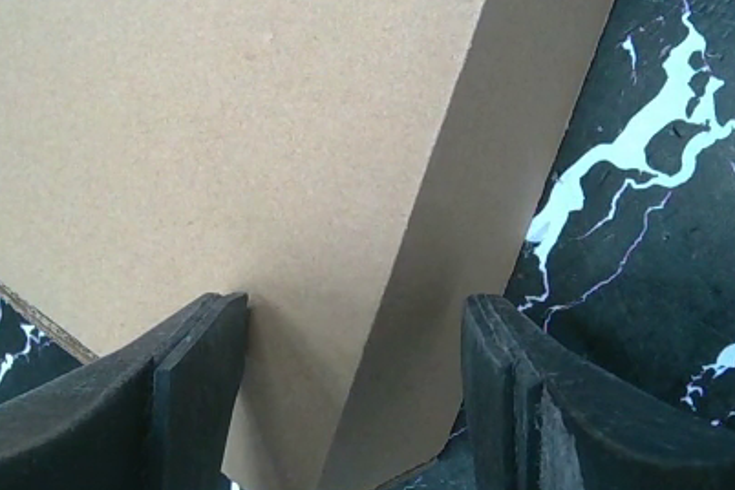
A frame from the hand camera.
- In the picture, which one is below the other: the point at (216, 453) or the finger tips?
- the point at (216, 453)
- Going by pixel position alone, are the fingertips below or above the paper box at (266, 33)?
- below
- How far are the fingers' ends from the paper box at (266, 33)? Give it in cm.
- 5.9 centimeters
